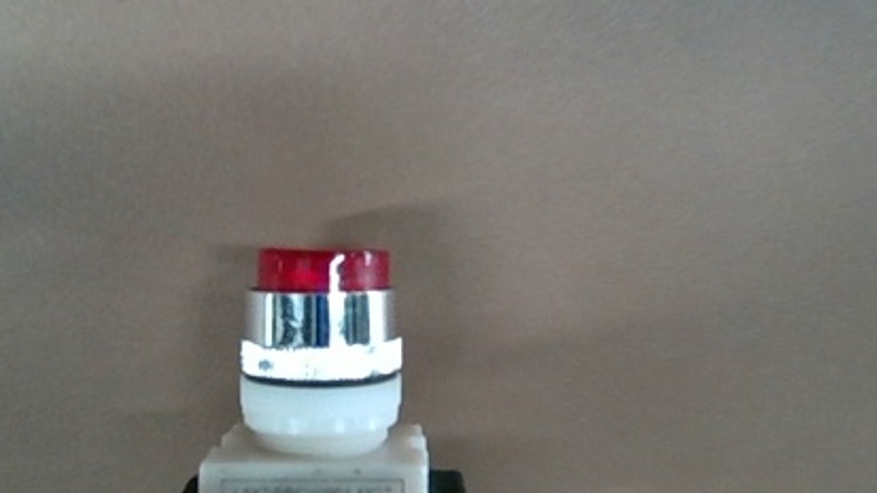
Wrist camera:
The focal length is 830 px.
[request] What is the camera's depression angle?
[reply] 72 deg
